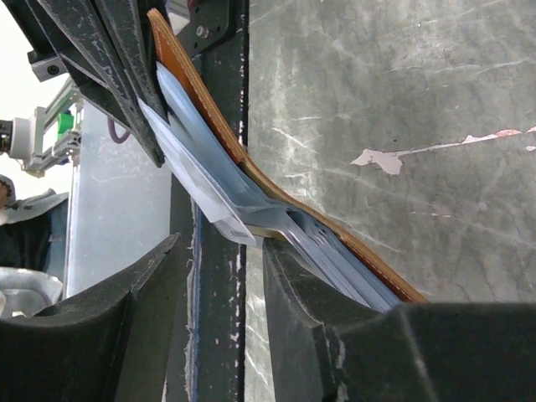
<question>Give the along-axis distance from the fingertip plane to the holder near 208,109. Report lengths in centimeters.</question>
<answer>1.8 cm</answer>
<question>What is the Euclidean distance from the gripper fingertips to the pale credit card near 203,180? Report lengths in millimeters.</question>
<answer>35 mm</answer>
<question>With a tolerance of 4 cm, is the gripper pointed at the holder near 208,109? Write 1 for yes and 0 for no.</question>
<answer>0</answer>
